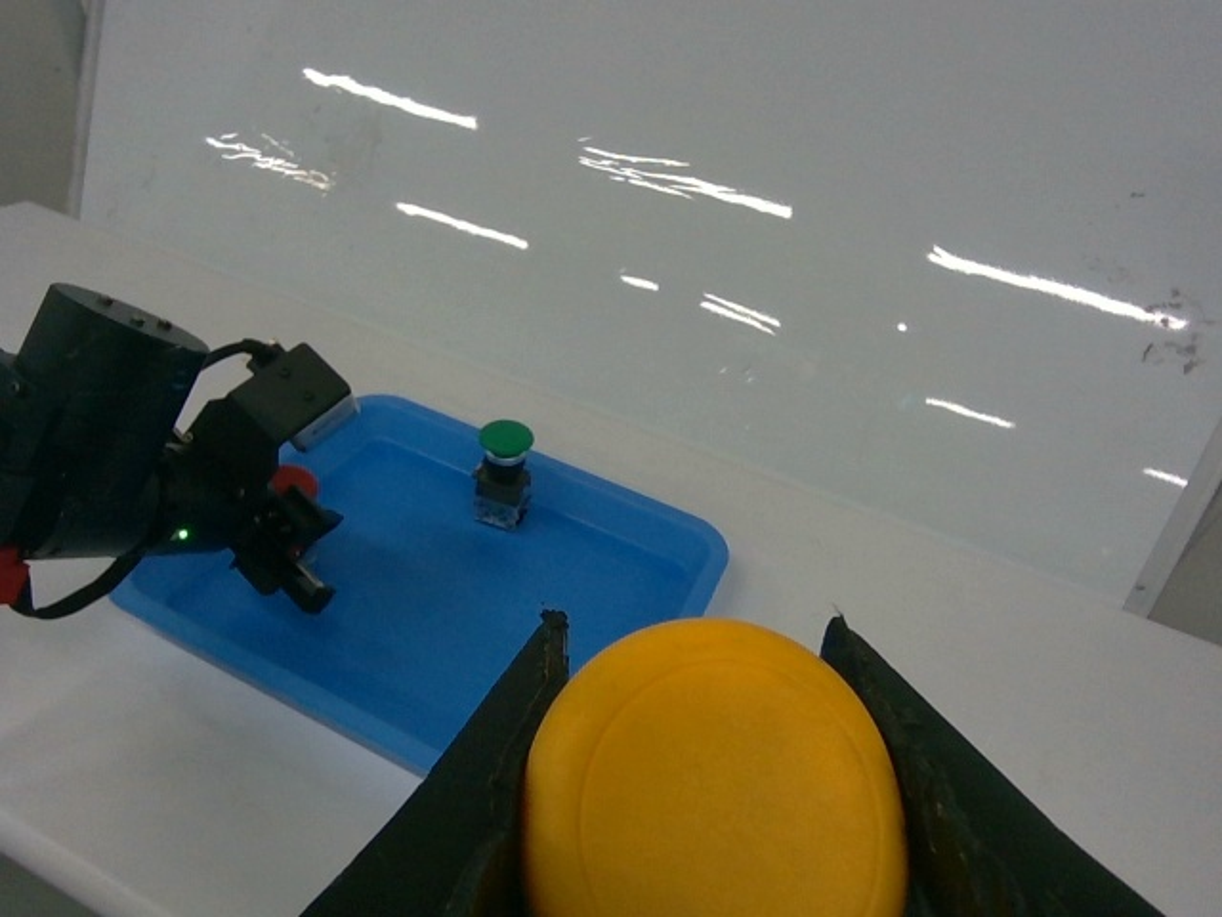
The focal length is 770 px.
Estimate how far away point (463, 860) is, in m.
0.062
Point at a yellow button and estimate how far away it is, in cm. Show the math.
Location: (711, 778)
Edges: (527, 767), (890, 767)
Apparent span = 890 - 527 = 363 px
Actual span ≈ 3.5 cm
Distance = focal length * actual span / apparent span = 770 * 3.5 / 363 = 7.4 cm
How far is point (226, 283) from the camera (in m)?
0.801
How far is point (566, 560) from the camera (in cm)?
54.7
